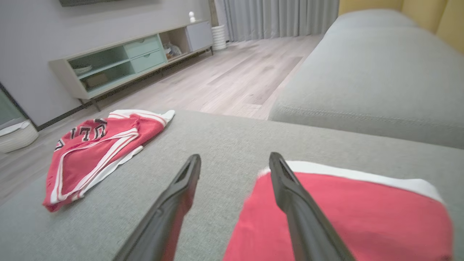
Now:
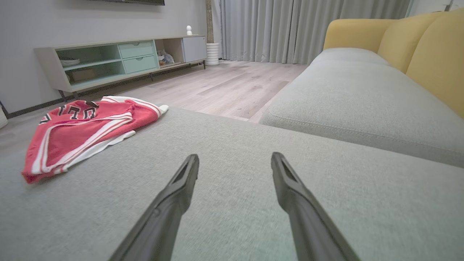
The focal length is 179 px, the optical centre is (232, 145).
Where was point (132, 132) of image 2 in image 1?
[140, 147]
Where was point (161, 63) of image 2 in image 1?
[168, 57]
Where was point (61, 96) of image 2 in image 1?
[80, 103]
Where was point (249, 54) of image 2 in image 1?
[257, 31]
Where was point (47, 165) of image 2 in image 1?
[63, 193]
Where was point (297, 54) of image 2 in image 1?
[309, 23]
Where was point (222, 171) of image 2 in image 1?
[226, 189]
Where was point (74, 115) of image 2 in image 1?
[85, 136]
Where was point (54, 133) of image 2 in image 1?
[67, 160]
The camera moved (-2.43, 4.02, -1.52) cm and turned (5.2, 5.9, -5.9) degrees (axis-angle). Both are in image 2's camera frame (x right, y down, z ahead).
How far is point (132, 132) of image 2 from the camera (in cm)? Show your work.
In image 1: (140, 147)
Lens distortion: small
With the camera's turn undone = (140, 147) rotated by (-5.2, -5.9, 5.9) degrees = (114, 153)
Parallax in y = 153 - 132 = 21 px
Pixels from centre = 153 - 145 = 8 px
Depth = (focal length × move down - pixels from centre × move ahead) / parallax = (179 × 4.02 - 8 × (-1.52)) / 21 = (719.58 - (-12.16)) / 21 = 731.74 / 21 = 34.8 cm
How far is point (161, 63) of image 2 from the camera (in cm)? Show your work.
In image 1: (168, 57)
Lens distortion: small
With the camera's turn undone = (168, 57) rotated by (-5.2, -5.9, 5.9) degrees = (158, 66)
Parallax in x = 158 - 161 = -3 px, too small to triangulate
Depth by eye ≈ 244.7 cm
